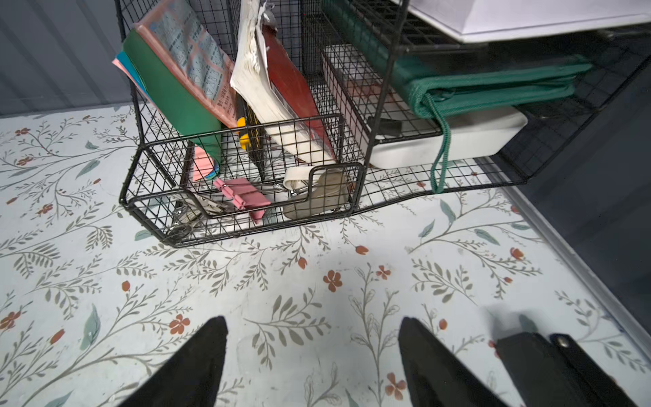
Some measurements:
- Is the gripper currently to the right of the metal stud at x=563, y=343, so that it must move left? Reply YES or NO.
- NO.
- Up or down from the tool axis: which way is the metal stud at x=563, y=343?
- Move down.
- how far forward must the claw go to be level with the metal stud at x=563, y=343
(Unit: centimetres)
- Estimated 3.5 cm.
